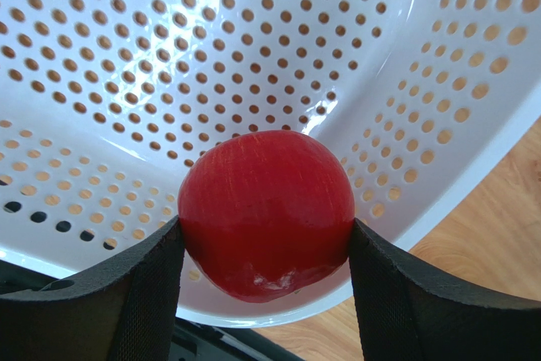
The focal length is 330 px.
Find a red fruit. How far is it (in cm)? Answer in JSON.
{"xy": [267, 214], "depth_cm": 11.7}
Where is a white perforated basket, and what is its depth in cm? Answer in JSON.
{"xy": [171, 75], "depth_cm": 18.9}
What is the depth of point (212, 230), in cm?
12.1
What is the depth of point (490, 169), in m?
0.136
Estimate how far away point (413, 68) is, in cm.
17.8
